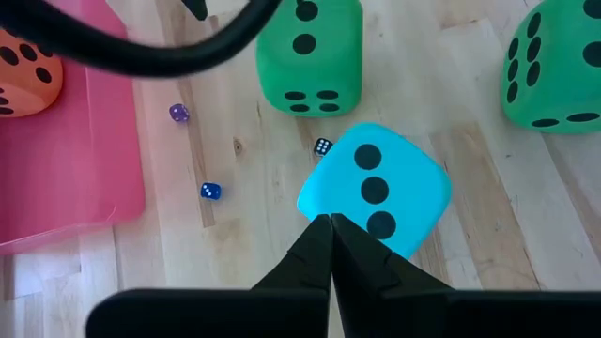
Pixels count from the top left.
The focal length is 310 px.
the bright green die at pixel (310, 45) fingertip range: 151mm
the big dice at pixel (30, 65) distance from lens: 302mm
wrist frame vert delta from the gripper axis to the big dice at pixel (30, 65): 53mm up
lateral correction for the big dice at pixel (30, 65): 284mm to the left
